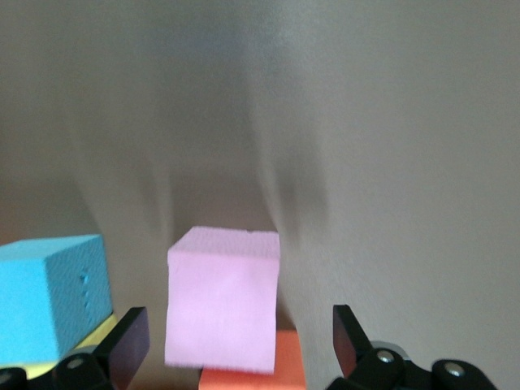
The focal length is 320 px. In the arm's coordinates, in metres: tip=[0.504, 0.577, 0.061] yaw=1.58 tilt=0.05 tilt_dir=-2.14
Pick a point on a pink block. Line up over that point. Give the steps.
Pink block: pixel (221, 322)
Where the gripper would land: (241, 308)
Offset right in the image ≈ -0.011 m
Offset up in the image ≈ -0.008 m
Image right, in the arm's axes = (cos(yaw), sin(yaw)) = (cos(1.58), sin(1.58)) = (-0.009, 1.000)
Image up, in the arm's axes = (-sin(yaw), cos(yaw)) = (-1.000, -0.009)
Move = offset right × image right + offset up × image up = -0.011 × (-0.009, 1.000) + (-0.008) × (-1.000, -0.009) = (0.008, -0.011) m
Target = tip + move = (0.504, 0.577) + (0.008, -0.011) = (0.512, 0.566) m
Distance to move = √(0.008² + (-0.011)²) = 0.014 m
Lined up before the move (within 0.02 m)? 0.014 < 0.02, so yes
